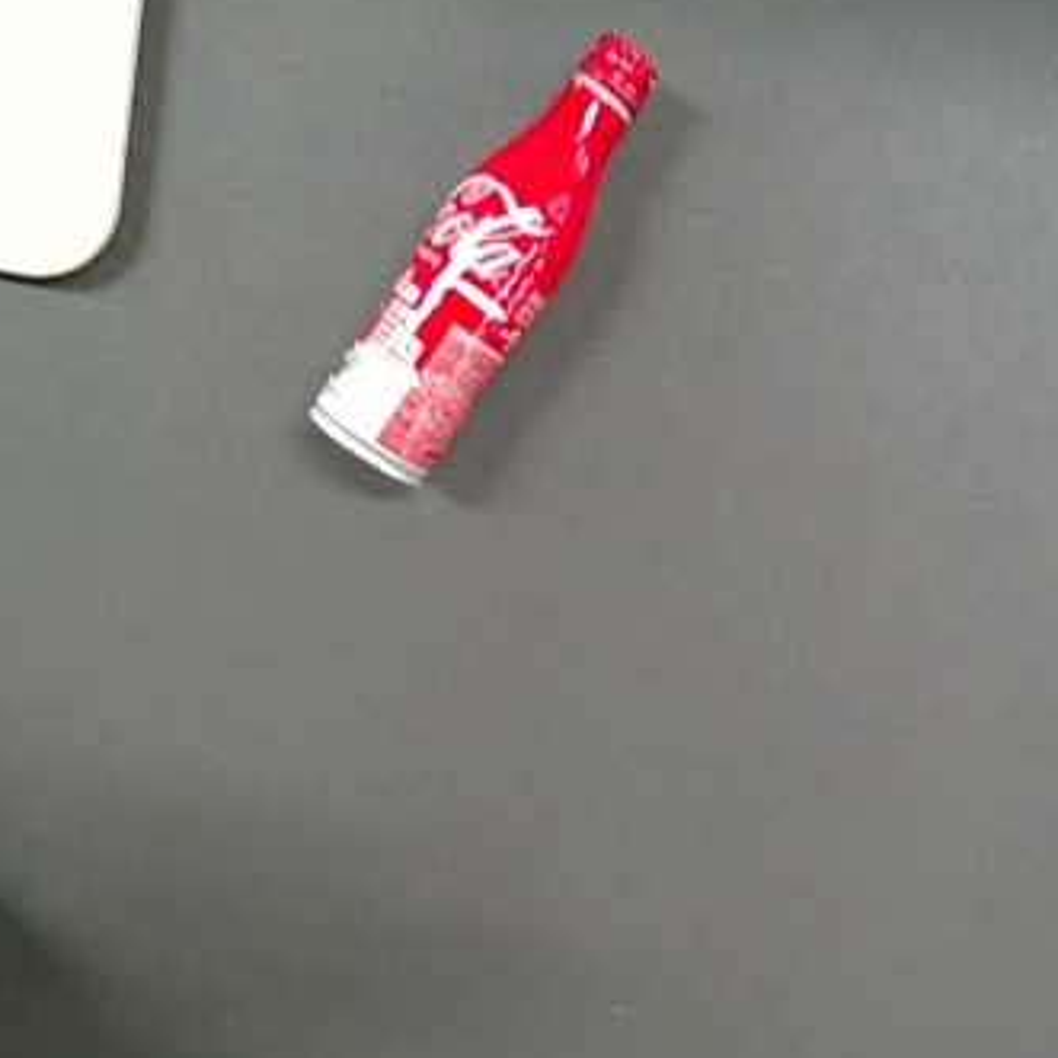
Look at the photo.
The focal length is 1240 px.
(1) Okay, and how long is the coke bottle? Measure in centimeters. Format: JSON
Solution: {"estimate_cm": 18.7}
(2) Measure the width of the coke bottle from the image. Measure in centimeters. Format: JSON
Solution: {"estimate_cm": 5.2}
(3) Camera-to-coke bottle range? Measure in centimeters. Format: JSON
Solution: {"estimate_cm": 46.0}
